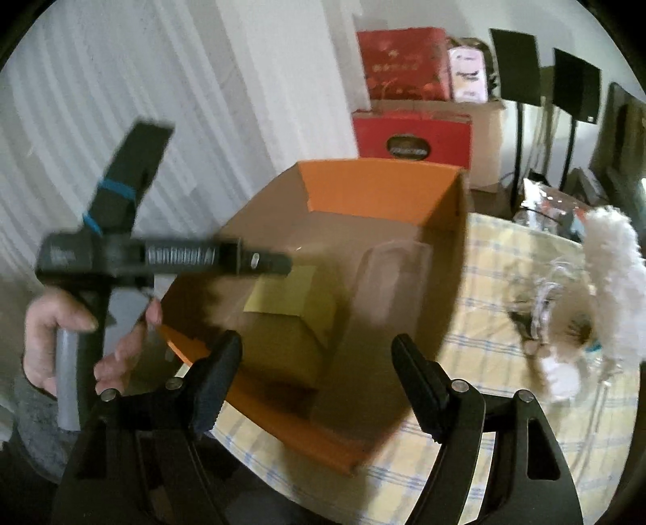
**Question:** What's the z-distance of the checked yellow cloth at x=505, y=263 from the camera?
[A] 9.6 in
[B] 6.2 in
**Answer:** A

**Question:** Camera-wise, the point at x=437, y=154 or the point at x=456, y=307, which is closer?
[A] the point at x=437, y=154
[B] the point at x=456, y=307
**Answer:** B

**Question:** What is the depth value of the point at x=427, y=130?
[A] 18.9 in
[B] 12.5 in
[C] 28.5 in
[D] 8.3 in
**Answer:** A

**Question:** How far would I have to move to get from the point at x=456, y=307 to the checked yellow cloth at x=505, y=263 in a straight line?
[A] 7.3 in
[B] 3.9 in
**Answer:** A

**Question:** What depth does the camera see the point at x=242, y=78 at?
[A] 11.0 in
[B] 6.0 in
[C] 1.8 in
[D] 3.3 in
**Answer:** A

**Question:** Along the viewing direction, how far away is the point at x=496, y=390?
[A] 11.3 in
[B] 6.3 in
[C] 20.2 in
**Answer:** B

